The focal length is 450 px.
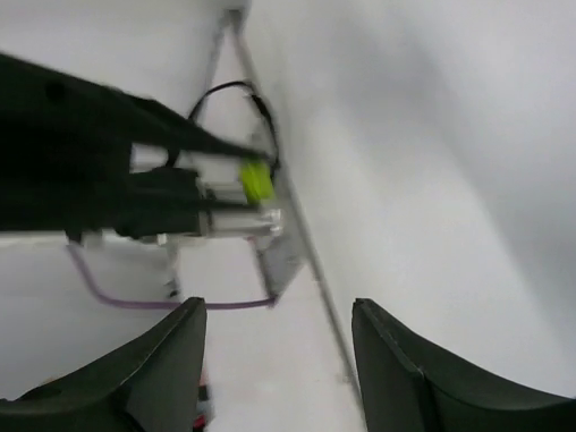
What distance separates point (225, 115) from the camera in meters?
0.696

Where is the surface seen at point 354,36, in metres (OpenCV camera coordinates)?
(0.055, -0.149, 0.379)

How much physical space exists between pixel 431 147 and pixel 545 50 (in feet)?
0.294

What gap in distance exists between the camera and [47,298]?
108.4 centimetres

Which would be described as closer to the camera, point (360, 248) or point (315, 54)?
point (360, 248)

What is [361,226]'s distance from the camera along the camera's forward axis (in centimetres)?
37.7

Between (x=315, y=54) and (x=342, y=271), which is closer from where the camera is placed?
(x=342, y=271)

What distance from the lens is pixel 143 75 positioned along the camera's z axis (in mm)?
762

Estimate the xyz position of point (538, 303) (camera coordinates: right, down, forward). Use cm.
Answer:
(13.1, 4.6, 23.0)

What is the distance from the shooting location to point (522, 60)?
23.8cm

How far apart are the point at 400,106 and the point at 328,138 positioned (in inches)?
4.11

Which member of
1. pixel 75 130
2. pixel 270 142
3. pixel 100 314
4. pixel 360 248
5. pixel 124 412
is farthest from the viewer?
pixel 100 314

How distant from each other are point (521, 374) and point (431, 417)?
0.205m

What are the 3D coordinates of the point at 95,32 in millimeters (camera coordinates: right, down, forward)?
(-289, -276, 682)

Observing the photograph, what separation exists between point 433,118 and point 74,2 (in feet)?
1.889

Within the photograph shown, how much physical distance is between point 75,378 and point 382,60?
1.060ft

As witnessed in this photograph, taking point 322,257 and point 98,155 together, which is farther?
point 322,257

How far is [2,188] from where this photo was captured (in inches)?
6.10

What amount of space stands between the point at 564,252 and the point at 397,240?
12.8cm

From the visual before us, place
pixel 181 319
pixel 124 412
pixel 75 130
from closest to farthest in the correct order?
1. pixel 124 412
2. pixel 181 319
3. pixel 75 130

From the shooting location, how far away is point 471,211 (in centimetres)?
27.0

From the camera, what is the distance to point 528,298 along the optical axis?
0.235m

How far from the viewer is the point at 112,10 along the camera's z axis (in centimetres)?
66.2
